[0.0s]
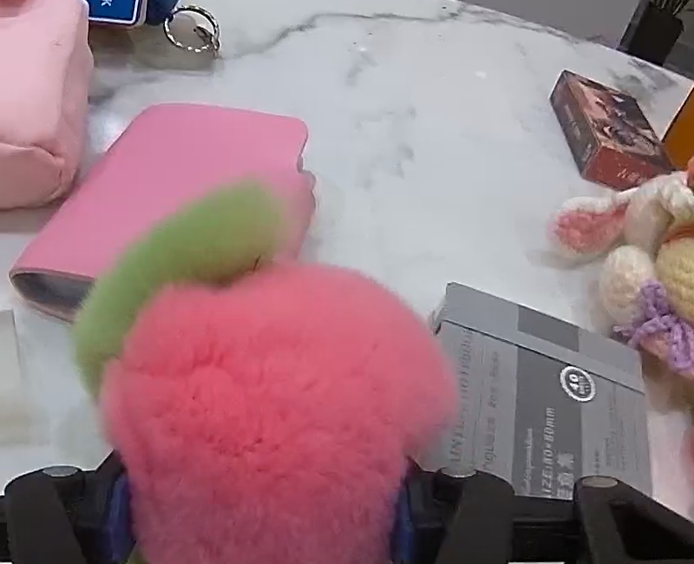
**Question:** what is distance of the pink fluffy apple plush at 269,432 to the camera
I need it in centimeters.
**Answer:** Approx. 10.8 centimeters.

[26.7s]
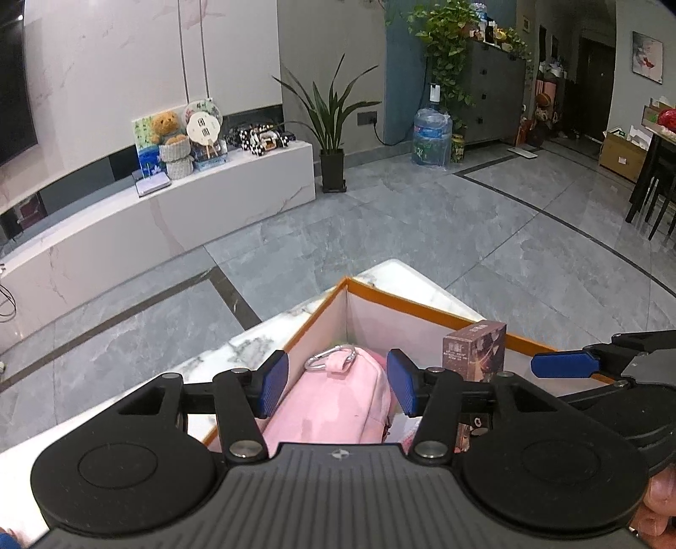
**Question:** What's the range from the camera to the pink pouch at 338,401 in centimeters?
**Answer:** Approx. 22.1 centimeters.

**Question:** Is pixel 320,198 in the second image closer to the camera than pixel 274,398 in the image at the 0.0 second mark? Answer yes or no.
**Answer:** No.

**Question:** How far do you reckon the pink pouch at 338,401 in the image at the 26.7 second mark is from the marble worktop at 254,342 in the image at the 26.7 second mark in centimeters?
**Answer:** Approx. 18.2 centimeters.

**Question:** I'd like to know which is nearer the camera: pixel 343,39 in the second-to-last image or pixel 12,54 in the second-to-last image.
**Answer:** Pixel 12,54 in the second-to-last image.

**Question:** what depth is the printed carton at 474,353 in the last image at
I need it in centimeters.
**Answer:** Approx. 18.7 centimeters.

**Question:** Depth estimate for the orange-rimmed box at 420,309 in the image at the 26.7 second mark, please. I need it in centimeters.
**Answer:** Approx. 26.2 centimeters.

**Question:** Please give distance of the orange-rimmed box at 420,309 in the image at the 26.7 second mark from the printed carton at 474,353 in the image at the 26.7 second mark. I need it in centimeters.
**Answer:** Approx. 8.0 centimeters.

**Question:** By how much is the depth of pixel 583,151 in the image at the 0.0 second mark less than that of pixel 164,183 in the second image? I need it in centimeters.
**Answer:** 76.2 centimeters.

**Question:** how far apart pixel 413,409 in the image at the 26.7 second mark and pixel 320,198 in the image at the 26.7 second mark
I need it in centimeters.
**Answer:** Approx. 157.4 centimeters.

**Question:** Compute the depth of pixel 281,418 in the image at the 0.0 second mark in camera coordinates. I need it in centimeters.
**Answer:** Approx. 10.9 centimeters.

